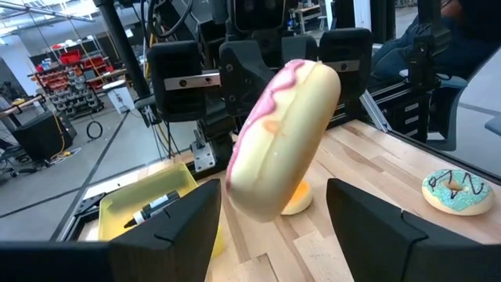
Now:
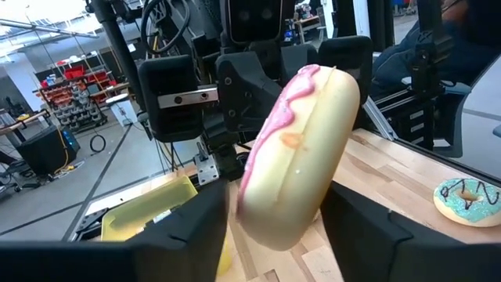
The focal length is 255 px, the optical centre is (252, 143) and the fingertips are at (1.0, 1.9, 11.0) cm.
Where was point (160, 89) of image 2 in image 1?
[167, 72]
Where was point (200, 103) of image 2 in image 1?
[204, 87]
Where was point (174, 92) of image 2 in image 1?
[179, 75]
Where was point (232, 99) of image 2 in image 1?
[233, 85]
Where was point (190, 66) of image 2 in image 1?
[195, 51]
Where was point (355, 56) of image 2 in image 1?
[355, 48]
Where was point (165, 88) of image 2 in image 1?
[171, 72]
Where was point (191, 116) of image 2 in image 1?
[195, 98]
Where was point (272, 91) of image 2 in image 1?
[264, 79]
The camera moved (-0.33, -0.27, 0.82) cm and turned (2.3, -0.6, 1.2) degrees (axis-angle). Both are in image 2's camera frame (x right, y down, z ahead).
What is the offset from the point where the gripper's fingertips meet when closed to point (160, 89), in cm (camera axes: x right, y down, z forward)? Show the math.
Match in image 1: (167, 72)
Lens distortion: small
With the camera's turn undone = (167, 72) rotated by (-2.3, 0.6, -1.2) degrees = (169, 85)
Disparity in x = 169 - 160 = 9 px, too small to triangulate
Depth: about 18.7 cm
Right of the camera = (x - centre x) * depth / focal length = (160 - 252) * 18.7 / 255 = -6.7 cm
Down from the camera = (y - centre y) * depth / focal length = (89 - 143) * 18.7 / 255 = -4.0 cm
Offset = (right, down, depth) - fingertips = (-6.7, -4.0, 18.7) - (1.0, 1.9, 11.0) = (-7.7, -5.9, 7.7) cm
Between the fingers? no
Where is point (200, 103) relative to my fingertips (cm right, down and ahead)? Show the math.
Match in image 1: (204, 87)
Lens distortion: small
With the camera's turn undone = (204, 87) rotated by (-2.3, 0.6, -1.2) degrees = (206, 99)
Disparity in x = 206 - 200 = 6 px, too small to triangulate
Depth: about 20.1 cm
Right of the camera = (x - centre x) * depth / focal length = (200 - 252) * 20.1 / 255 = -4.1 cm
Down from the camera = (y - centre y) * depth / focal length = (103 - 143) * 20.1 / 255 = -3.2 cm
Offset = (right, down, depth) - fingertips = (-4.1, -3.2, 20.1) - (1.0, 1.9, 11.0) = (-5.1, -5.1, 9.1) cm
Between the fingers? no
